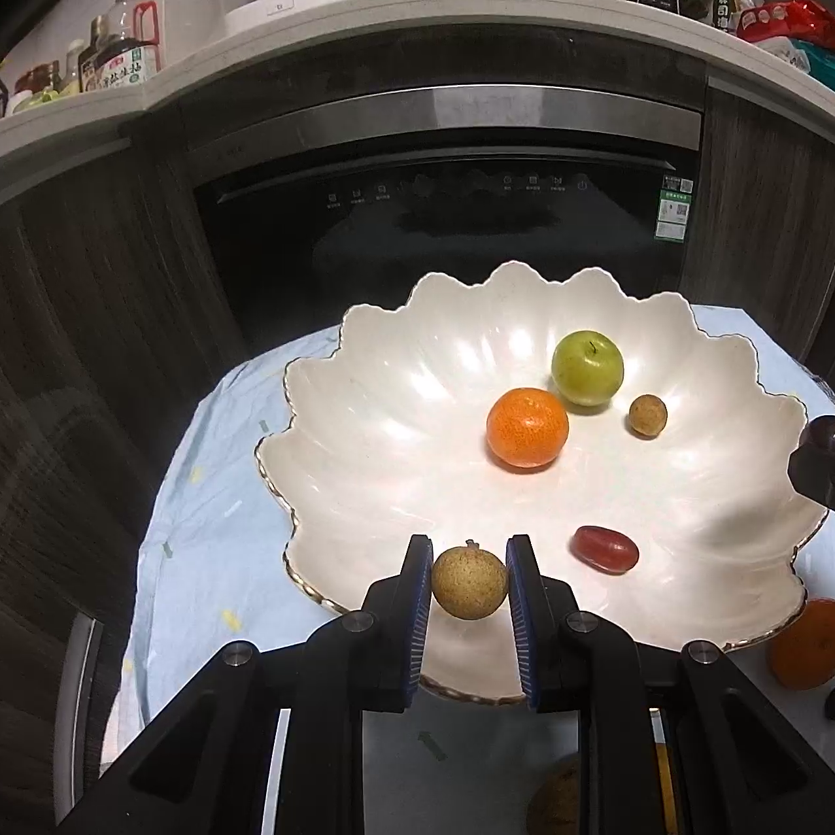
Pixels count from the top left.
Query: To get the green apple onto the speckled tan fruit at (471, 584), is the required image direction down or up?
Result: Down.
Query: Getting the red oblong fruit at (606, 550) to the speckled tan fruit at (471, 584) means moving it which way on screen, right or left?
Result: Left.
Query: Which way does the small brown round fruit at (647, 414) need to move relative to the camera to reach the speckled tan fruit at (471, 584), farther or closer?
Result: Closer.
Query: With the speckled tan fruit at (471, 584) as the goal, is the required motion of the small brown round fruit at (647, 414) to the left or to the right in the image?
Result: Left.
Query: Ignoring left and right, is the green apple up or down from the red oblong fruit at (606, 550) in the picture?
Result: Up.
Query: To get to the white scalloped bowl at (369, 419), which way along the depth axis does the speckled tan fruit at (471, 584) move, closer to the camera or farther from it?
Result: Farther.
